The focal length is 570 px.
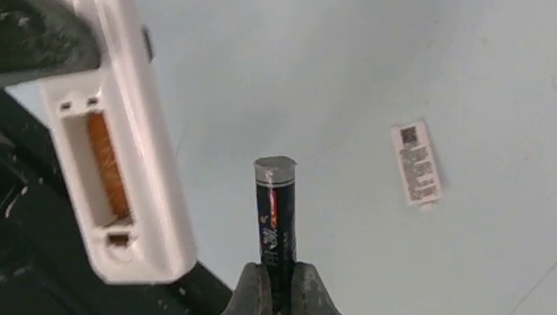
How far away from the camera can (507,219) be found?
0.365m

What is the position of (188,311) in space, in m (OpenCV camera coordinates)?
(-0.064, 0.111, 0.400)

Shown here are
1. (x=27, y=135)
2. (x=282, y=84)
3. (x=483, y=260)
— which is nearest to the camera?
(x=483, y=260)

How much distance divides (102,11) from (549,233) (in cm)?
29.7

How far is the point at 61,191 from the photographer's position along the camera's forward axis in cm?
44.4

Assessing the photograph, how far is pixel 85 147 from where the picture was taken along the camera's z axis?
228 mm

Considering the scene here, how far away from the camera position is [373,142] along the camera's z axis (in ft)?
1.297

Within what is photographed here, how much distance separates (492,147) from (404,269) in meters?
0.100

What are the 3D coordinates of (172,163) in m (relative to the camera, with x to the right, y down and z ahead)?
(-0.041, 0.003, 0.223)

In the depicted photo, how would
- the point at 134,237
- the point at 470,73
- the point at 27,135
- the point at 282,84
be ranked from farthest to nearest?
the point at 27,135 → the point at 282,84 → the point at 470,73 → the point at 134,237

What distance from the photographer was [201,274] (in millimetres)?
405

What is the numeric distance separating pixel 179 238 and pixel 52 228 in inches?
9.99

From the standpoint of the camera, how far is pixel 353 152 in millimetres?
397

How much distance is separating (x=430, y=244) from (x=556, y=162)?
0.096m

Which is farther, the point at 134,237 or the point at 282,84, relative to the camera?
the point at 282,84

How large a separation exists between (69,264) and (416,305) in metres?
0.256

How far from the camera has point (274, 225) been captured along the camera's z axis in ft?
0.437

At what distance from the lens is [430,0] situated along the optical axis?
0.407m

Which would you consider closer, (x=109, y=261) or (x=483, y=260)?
(x=109, y=261)

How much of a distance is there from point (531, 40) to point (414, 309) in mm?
196

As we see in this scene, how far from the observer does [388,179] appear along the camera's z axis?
0.387 meters

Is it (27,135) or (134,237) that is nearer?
(134,237)

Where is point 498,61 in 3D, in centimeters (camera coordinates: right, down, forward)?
(14.8, -6.4, 38.8)
